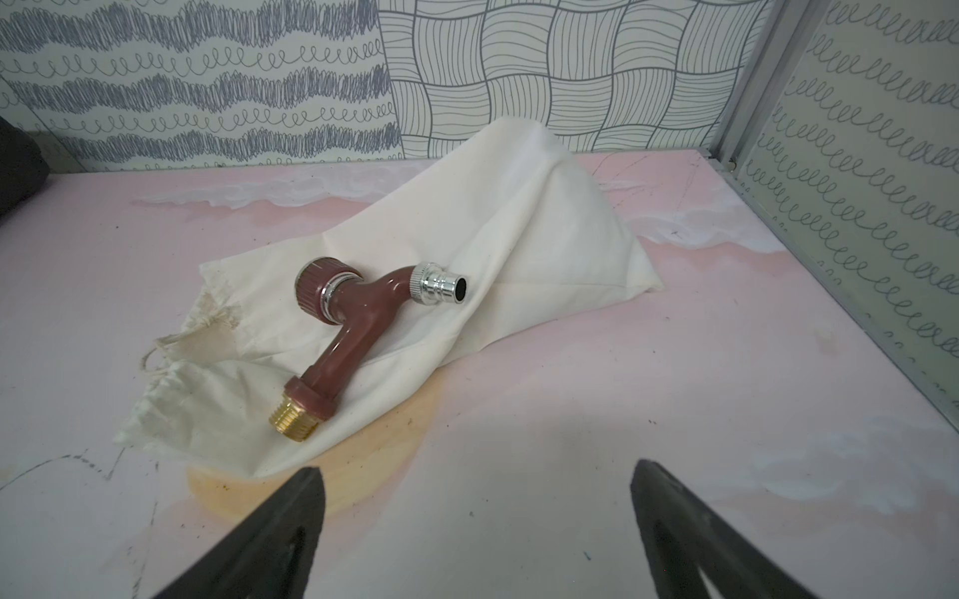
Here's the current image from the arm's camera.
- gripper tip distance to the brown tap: 14.6 cm
